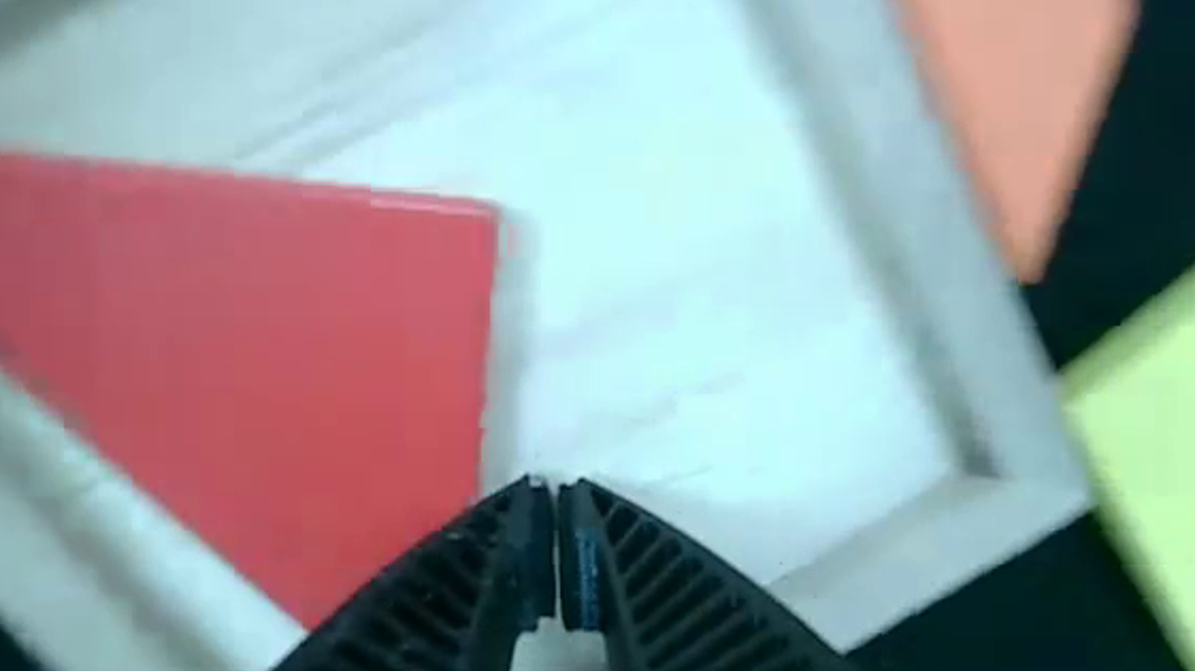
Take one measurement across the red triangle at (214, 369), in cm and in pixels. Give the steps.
True size ~ 4.5 cm
Opposite edges: (198, 533), (233, 177)
Size in the image = sqrt((233 - 198)**2 + (533 - 177)**2) = 358 px
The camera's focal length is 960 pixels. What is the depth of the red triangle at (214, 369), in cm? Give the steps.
Distance from the camera = focal length * true size / size in the image = 960 * 4.5 / 358 = 12.1 cm
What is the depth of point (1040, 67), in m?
0.131
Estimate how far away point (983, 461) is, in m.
0.140
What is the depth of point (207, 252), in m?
0.114
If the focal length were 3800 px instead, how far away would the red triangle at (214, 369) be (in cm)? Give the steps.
Distance from the camera = focal length * true size / size in the image = 3800 * 4.5 / 358 = 47.8 cm
